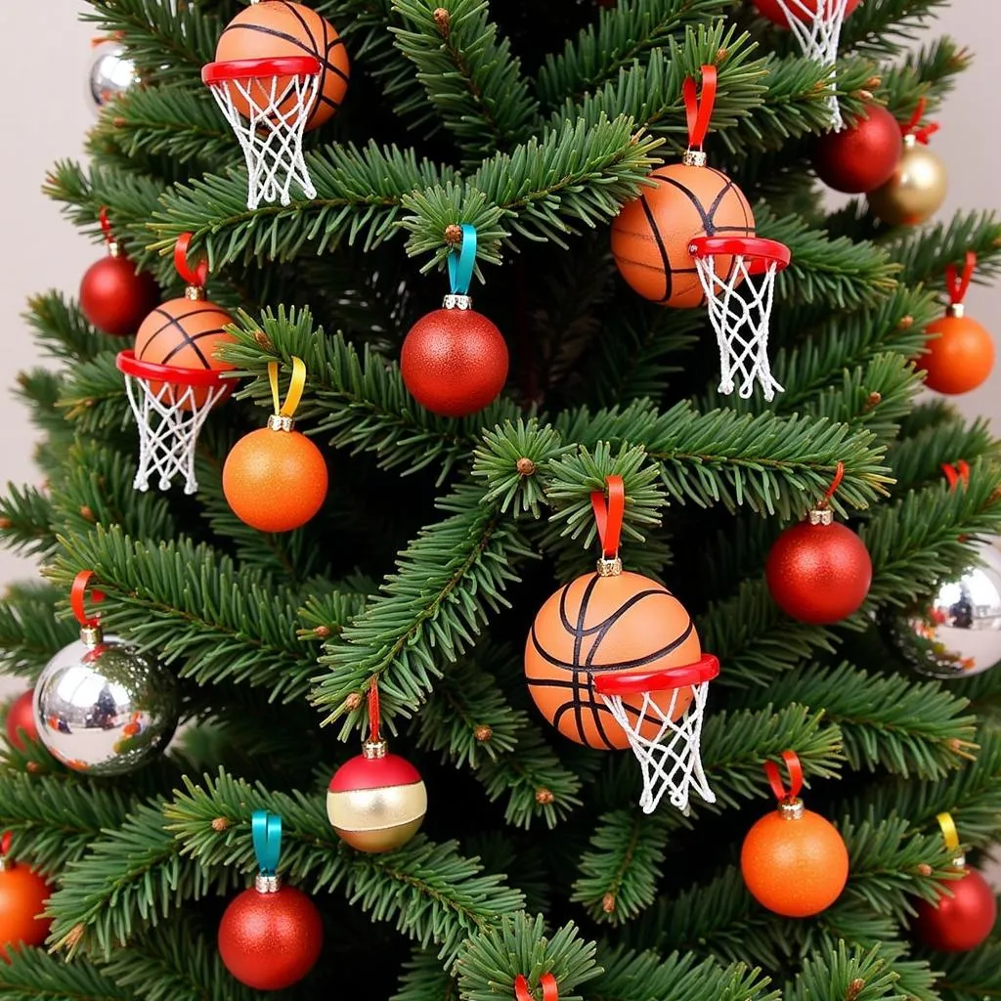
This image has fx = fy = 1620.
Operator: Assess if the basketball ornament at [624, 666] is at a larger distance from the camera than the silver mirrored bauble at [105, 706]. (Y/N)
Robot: N
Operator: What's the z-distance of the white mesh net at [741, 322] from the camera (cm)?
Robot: 90.6 centimeters
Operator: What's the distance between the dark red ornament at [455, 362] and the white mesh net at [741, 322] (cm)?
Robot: 16.8 centimeters
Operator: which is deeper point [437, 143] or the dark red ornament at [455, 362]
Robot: point [437, 143]
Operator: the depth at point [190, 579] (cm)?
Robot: 95.9 centimeters
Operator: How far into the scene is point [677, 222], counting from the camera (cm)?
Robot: 89.1 centimeters
